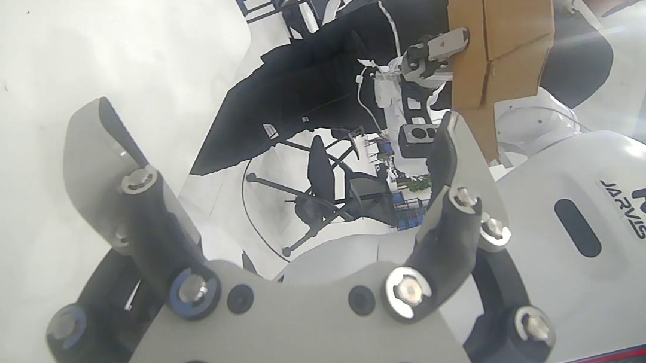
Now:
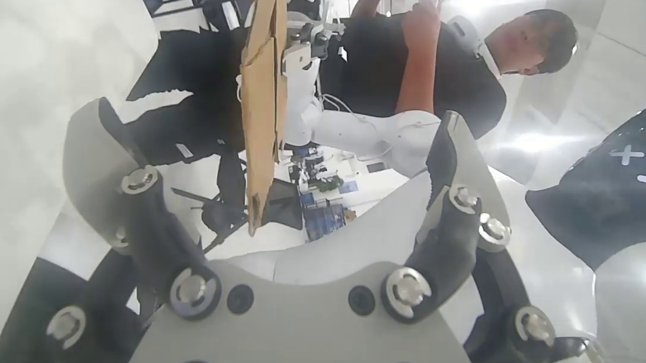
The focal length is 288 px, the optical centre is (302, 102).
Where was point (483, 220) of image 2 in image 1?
on the gripper
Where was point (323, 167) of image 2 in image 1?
[412, 166]
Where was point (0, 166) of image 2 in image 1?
[138, 137]
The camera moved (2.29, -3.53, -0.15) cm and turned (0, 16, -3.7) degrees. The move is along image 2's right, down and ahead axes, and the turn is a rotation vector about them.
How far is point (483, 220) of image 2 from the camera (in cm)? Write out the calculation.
Match in image 1: it moves with the camera, so can't triangulate
Depth by eye ≈ 8.3 cm
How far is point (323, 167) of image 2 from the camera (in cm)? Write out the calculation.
Match in image 1: (412, 166)
Lens distortion: small
Without the rotation = (412, 166) rotated by (0, -16, 3.7) degrees = (323, 166)
Shift in y = 166 - 167 = -1 px, too small to triangulate
Depth by eye ≈ 680.9 cm
